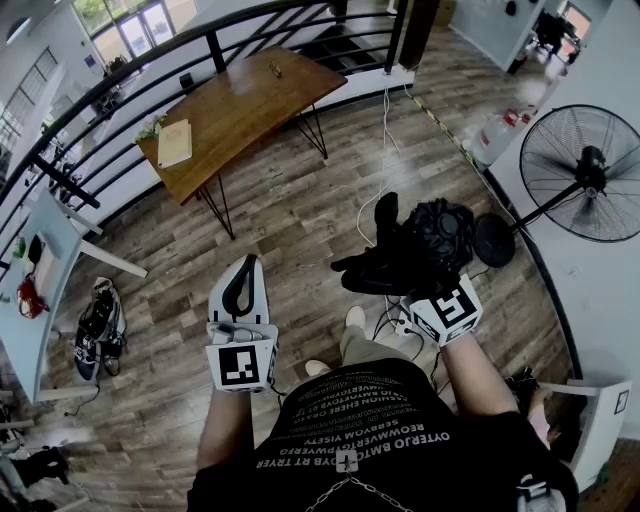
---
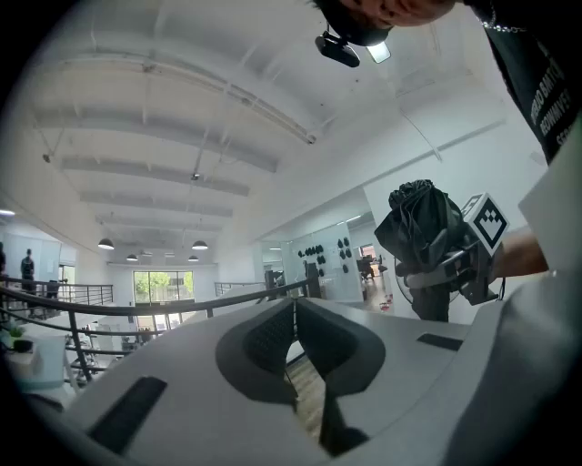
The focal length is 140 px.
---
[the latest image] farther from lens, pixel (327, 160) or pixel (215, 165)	pixel (215, 165)
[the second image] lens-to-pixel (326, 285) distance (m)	4.1
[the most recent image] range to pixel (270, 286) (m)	3.1
